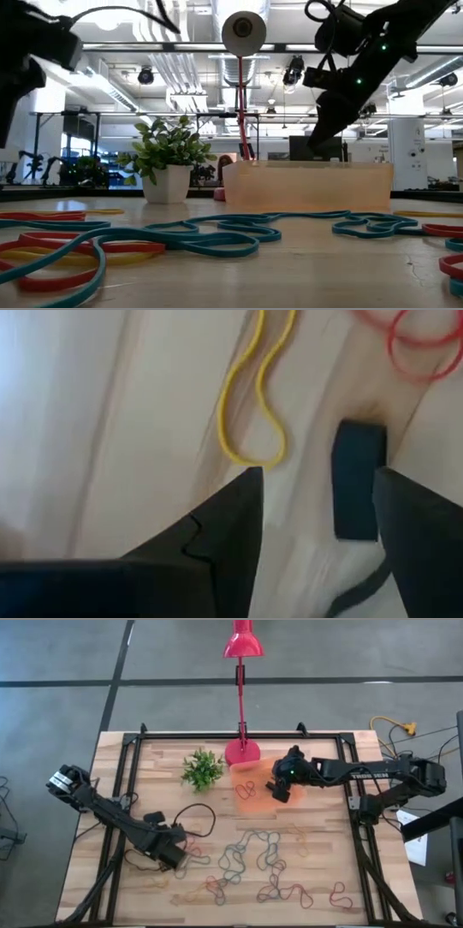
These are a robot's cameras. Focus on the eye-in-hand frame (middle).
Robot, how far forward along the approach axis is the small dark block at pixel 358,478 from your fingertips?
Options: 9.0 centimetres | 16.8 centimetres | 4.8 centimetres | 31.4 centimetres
4.8 centimetres
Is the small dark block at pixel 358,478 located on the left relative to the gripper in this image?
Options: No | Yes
No
